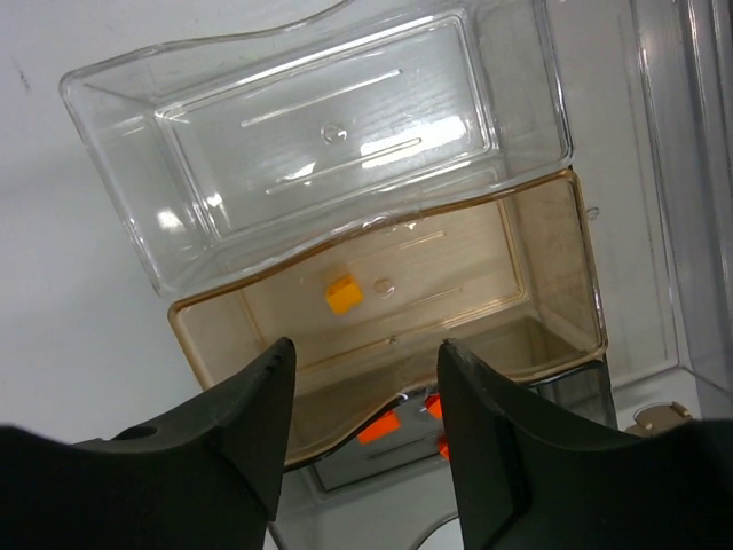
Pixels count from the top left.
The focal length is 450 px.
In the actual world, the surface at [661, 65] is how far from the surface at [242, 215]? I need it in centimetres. 21.9 centimetres
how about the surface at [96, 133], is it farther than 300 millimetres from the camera no
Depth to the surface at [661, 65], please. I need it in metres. 0.220 metres
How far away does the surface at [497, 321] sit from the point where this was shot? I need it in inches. 9.6 inches
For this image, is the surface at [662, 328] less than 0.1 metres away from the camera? no
